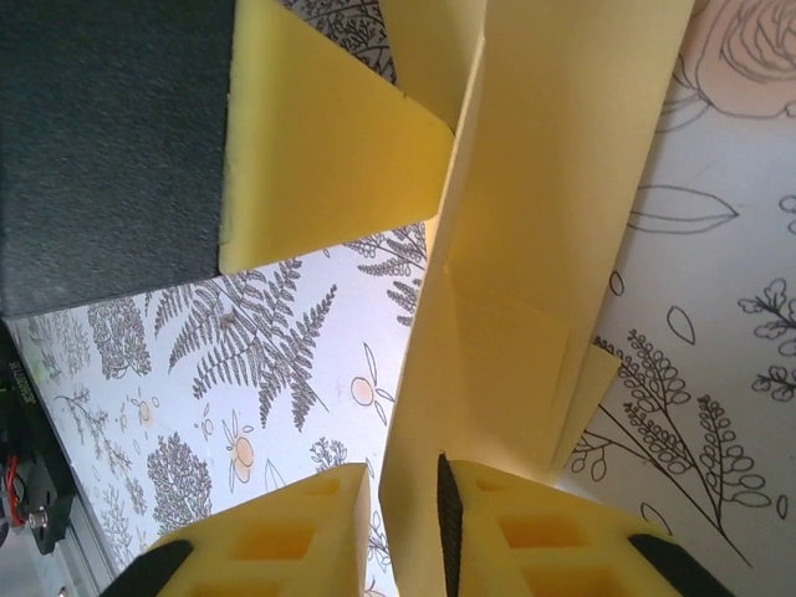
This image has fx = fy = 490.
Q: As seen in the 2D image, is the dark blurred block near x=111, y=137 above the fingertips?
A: Yes.
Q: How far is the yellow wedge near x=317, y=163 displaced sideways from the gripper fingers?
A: 13 mm to the left, roughly.
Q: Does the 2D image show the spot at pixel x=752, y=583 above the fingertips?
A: No.
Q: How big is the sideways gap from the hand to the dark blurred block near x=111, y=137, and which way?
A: Should be 36 mm to the left.
